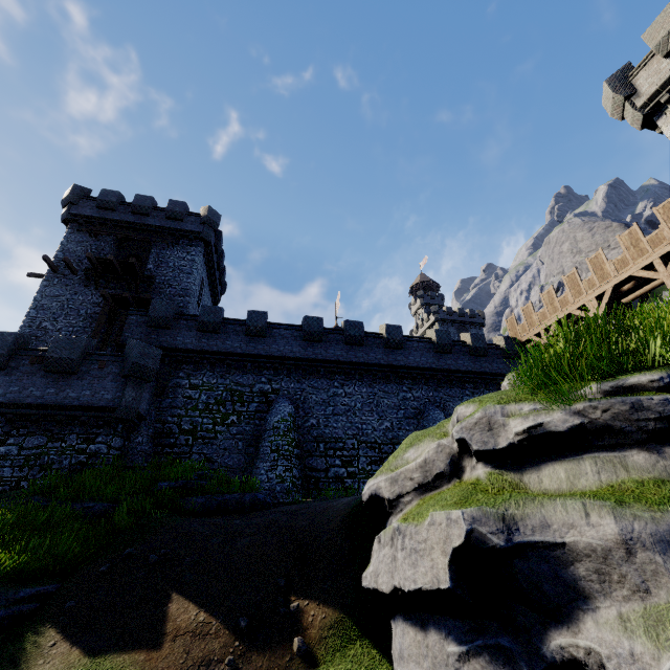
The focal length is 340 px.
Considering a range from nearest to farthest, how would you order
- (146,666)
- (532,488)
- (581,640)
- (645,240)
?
(581,640), (532,488), (146,666), (645,240)

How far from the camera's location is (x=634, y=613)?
10.1ft

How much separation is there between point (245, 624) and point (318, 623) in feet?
5.31

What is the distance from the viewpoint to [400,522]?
4891 millimetres

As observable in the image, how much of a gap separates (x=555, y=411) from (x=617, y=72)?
21.9 metres

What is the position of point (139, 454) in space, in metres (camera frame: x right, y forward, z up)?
(-10.23, 17.55, -6.28)

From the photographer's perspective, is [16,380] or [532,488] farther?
[16,380]

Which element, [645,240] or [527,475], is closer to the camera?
[527,475]

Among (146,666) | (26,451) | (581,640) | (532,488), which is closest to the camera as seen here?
(581,640)

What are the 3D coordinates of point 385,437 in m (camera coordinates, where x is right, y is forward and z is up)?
(3.32, 21.94, -6.68)

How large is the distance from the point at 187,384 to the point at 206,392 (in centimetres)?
123

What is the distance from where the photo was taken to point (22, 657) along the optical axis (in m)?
6.42

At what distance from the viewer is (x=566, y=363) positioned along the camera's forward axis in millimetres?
5051

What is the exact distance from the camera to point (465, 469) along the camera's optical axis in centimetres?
553

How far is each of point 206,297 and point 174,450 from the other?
1679cm

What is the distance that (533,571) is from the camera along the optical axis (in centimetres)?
366

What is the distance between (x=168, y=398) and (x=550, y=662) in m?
20.6

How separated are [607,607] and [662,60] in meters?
22.5

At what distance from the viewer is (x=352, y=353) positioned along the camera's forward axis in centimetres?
2366

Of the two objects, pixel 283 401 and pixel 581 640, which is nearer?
pixel 581 640

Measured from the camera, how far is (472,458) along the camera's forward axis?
5.43m

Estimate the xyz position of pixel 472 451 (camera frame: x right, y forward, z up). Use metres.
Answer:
(2.14, 5.21, -1.82)

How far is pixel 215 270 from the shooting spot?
32.1m
